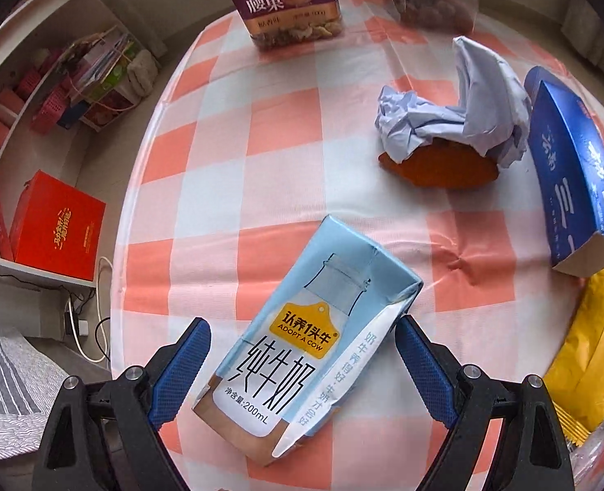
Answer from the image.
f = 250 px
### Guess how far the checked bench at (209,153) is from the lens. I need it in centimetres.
18.1

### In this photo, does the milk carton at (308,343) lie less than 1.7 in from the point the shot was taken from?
no

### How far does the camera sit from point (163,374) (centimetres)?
6.8

